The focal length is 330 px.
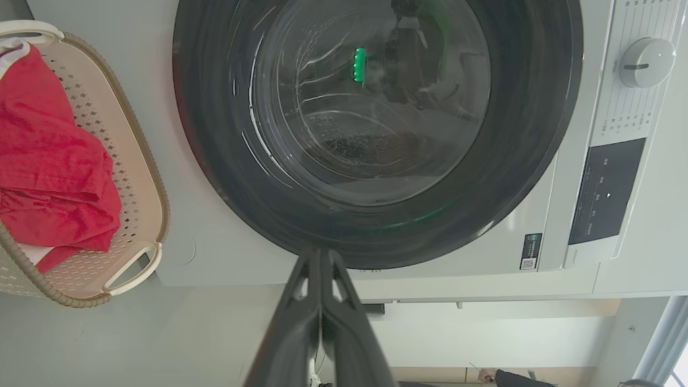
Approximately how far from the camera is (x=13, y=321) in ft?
1.162

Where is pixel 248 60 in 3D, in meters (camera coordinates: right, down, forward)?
(-0.117, -0.163, 0.404)

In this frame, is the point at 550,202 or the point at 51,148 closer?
the point at 51,148

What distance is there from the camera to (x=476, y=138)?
41.8 cm

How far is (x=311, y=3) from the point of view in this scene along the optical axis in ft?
1.314

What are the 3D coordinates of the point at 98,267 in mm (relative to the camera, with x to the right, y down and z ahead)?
(-304, 92, 386)

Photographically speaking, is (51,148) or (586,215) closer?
(51,148)

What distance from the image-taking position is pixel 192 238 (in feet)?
1.726

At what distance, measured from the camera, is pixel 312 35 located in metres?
0.429

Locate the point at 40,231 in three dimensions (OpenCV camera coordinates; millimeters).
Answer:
(-343, 43, 346)

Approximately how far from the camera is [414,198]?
44.5cm

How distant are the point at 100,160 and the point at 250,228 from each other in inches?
8.53

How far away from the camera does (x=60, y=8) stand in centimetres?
39.0

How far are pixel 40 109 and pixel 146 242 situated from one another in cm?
19.9

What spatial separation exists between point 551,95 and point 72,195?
55.0 cm

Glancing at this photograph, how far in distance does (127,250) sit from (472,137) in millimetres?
469

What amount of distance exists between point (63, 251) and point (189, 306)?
14.83 inches

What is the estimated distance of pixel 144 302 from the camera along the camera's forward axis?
1.919ft

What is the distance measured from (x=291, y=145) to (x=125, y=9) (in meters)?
0.263

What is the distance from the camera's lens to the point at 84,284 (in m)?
0.353

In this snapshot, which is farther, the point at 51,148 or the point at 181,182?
the point at 181,182
